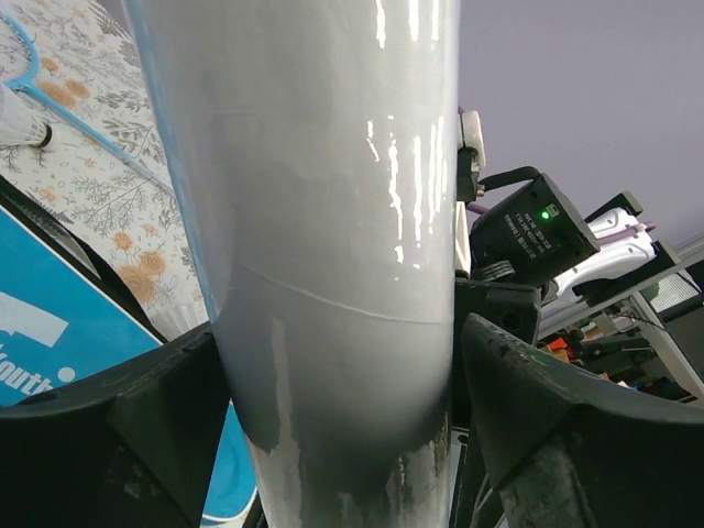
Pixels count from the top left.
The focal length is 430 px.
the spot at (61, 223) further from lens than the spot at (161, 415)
yep
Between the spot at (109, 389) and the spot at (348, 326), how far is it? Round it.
They're about 5 cm apart.
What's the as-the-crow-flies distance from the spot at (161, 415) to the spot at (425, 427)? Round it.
Roughly 6 cm.
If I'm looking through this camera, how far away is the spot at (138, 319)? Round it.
The depth is 41 cm.
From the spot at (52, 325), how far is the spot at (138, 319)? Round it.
The distance is about 7 cm.
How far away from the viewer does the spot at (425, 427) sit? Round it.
Maybe 11 cm.
